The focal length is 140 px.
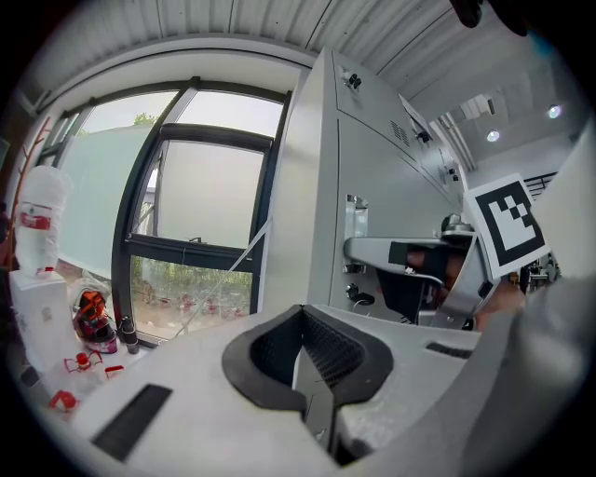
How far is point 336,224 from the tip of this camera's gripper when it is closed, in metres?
0.103

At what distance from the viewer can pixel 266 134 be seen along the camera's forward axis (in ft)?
2.967

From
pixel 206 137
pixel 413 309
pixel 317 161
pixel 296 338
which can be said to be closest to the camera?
pixel 296 338

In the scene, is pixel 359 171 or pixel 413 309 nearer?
pixel 413 309

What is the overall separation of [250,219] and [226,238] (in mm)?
197

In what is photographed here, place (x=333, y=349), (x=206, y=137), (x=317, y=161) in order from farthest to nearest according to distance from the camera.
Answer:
1. (x=206, y=137)
2. (x=317, y=161)
3. (x=333, y=349)

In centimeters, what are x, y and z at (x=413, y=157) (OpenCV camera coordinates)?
(30.9, -21.3, 28.3)

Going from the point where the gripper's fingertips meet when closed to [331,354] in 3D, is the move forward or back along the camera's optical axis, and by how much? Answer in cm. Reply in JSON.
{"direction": "back", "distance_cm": 4.0}

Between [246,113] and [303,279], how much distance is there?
133.0 cm

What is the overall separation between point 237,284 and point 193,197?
68.1cm

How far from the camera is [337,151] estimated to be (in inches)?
7.39

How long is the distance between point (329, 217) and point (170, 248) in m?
0.909

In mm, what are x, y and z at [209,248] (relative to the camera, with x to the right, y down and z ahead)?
(-500, 61, 721)

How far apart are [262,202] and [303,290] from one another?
0.759 m

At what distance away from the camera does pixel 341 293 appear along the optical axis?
0.168 meters

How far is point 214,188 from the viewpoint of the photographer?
83.4 centimetres

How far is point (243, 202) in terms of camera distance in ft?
2.907

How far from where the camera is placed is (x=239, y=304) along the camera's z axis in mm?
952

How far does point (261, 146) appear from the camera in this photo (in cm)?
89.5

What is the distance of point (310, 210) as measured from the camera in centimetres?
17.9

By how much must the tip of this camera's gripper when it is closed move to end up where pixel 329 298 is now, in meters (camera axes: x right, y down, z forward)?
(0.030, 0.021, 0.052)

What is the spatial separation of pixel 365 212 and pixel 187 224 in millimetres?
1004

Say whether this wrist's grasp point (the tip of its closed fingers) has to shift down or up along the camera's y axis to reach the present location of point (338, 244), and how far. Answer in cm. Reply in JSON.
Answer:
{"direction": "up", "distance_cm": 4.5}

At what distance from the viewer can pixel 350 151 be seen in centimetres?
19.7

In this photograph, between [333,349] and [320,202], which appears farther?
[320,202]

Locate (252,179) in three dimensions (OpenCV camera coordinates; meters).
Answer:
(-0.315, -0.405, 0.911)

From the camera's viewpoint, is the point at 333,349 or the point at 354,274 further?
the point at 354,274
